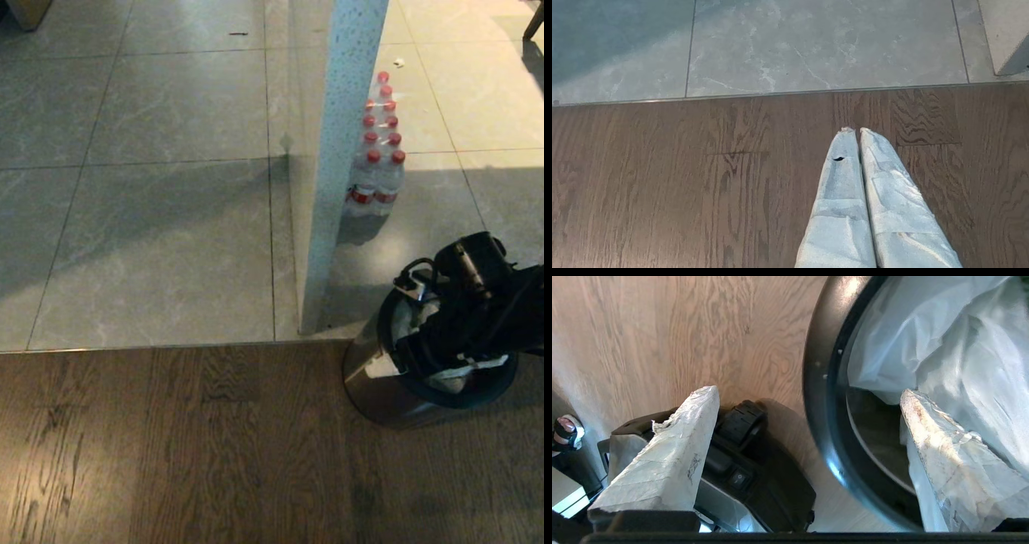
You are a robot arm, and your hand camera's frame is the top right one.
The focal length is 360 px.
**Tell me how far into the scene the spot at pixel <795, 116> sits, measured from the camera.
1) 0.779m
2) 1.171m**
1

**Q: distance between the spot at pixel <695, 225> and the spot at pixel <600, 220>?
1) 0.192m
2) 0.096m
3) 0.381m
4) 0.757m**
1

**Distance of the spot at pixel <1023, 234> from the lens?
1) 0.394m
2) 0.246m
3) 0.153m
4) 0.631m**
4

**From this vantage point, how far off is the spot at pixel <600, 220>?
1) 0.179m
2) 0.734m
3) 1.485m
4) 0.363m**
2

